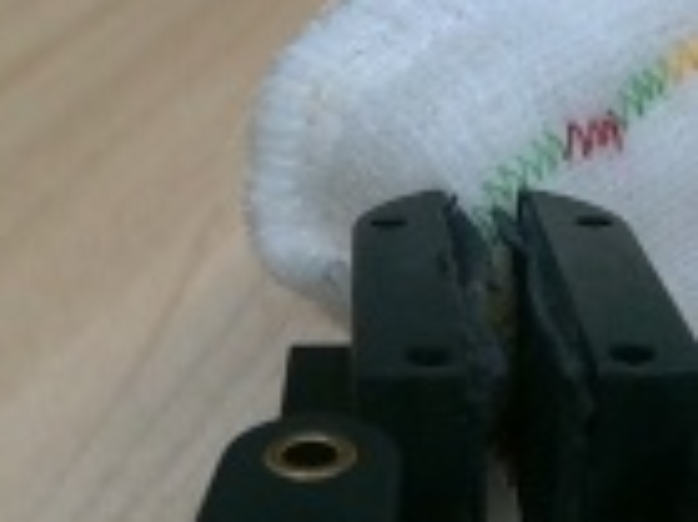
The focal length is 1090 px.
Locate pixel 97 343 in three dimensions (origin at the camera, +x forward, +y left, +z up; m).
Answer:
(0.187, 0.043, -0.014)

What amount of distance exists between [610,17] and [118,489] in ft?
0.359

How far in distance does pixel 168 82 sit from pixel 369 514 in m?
0.168

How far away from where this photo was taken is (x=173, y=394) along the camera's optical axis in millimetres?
181

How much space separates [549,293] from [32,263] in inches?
5.09

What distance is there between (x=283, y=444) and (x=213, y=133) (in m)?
0.146

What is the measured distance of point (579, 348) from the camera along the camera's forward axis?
3.25 inches

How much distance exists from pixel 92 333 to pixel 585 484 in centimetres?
12.5

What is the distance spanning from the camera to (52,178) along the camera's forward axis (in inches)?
8.21

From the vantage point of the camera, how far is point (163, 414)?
179 millimetres

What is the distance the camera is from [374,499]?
6.9 centimetres

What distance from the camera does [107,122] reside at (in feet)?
0.709

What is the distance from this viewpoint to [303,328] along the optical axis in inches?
7.38

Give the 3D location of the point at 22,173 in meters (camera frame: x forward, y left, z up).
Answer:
(0.209, 0.061, 0.016)

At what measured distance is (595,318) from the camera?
0.083m

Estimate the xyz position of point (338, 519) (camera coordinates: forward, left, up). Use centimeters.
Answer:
(6.7, 0.1, -1.6)

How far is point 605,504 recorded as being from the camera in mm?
80
